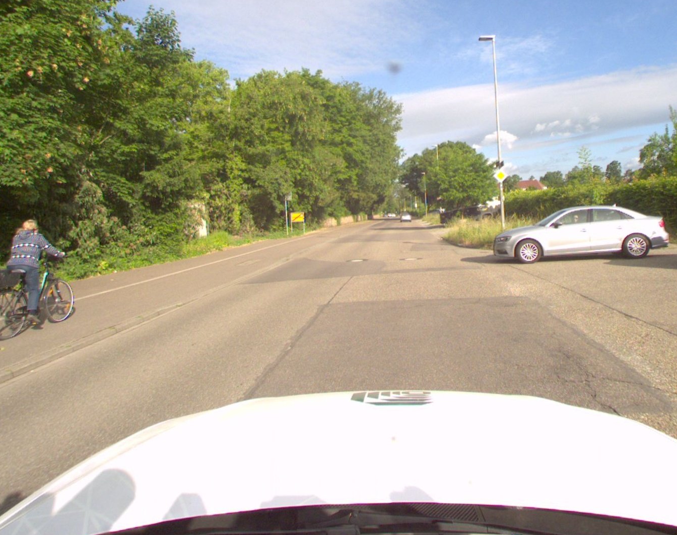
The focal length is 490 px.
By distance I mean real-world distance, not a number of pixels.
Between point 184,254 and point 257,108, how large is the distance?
17.2 m

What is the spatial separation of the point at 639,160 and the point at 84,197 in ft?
83.7

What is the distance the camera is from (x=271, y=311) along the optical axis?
316 inches

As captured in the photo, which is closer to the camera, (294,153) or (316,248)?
(316,248)

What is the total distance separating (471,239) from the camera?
19850 mm

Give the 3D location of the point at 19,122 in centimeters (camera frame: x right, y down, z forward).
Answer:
(-711, -325, 1138)

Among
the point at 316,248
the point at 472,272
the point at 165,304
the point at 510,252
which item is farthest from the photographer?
the point at 316,248

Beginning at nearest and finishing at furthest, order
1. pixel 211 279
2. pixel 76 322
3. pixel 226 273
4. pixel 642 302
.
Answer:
1. pixel 642 302
2. pixel 76 322
3. pixel 211 279
4. pixel 226 273

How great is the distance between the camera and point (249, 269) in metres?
15.5

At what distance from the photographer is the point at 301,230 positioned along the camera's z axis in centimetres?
4046

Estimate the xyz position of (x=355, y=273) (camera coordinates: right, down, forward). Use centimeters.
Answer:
(48, 11, 1252)

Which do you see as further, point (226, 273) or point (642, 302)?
point (226, 273)

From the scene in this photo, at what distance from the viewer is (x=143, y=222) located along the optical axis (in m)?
19.4

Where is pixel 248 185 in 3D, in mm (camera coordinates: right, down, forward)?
(-6393, -5876, 35539)

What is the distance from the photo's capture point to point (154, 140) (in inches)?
690

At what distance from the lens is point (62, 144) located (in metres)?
12.0

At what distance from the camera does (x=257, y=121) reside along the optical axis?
34.1m

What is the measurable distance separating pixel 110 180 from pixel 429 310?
13.8 metres

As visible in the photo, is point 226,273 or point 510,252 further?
point 226,273

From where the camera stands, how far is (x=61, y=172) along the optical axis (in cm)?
1282

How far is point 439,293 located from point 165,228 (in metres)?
14.3

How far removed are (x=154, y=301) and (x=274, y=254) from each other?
10178 mm

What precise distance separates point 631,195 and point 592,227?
27.5 ft
